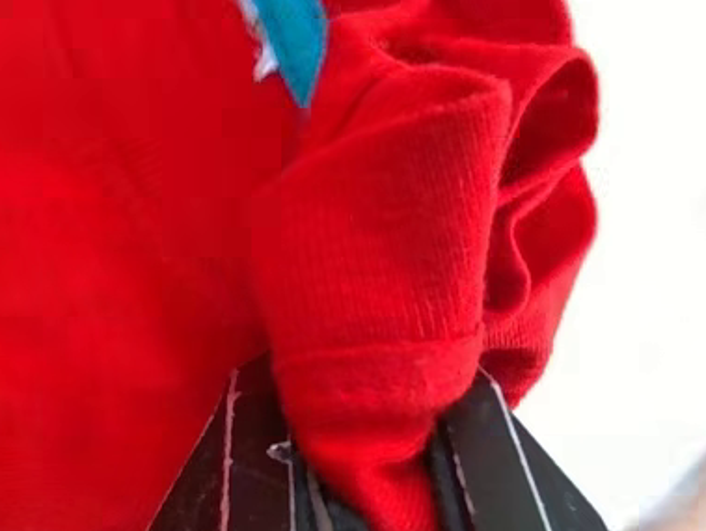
For this image, determine the depth of the spot at pixel x=276, y=241.

0.072 m

How far is the spot at pixel x=133, y=420 away from the spot at pixel x=580, y=123?

0.070 m

Could you estimate how far the spot at pixel x=321, y=340 is from the camera?

0.069 m

How far away from the viewer does the spot at pixel x=146, y=237 sit?

0.100 m

Work out which of the spot at pixel x=300, y=509 and the spot at pixel x=580, y=123 is closer to the camera.

the spot at pixel x=300, y=509

Depth reading at the spot at pixel x=133, y=420?

0.100 m

What distance separates the spot at pixel x=336, y=401 from the camera?

0.068 m

